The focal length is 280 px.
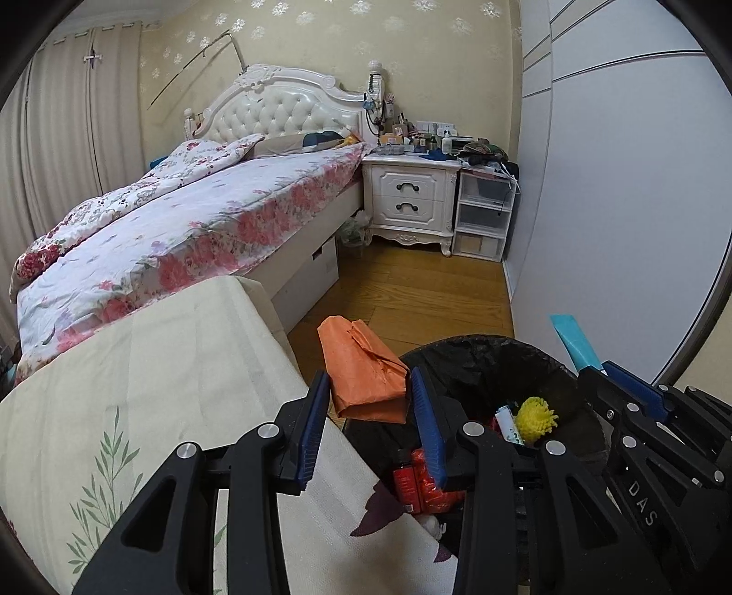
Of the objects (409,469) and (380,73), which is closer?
(409,469)

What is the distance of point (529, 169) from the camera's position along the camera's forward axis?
1.068 metres

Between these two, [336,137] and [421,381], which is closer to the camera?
[421,381]

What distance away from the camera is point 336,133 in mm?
1558

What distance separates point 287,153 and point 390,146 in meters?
0.606

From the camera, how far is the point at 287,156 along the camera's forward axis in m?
1.348

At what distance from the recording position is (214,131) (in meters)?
1.788

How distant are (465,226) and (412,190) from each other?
371 mm

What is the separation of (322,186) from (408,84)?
1092 millimetres

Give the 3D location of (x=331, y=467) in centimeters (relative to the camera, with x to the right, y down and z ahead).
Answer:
(-2.2, 9.1, 14.1)

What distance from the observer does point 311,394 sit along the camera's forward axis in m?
0.099

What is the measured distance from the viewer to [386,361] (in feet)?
0.390

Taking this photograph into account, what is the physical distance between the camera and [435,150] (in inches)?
53.55

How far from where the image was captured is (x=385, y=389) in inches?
4.37

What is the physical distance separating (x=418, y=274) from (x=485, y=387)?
1185mm

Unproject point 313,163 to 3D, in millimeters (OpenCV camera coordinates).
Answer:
(-250, -633, 1097)

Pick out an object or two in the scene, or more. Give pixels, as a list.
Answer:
- wardrobe [617, 183]

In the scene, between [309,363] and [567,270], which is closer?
[567,270]
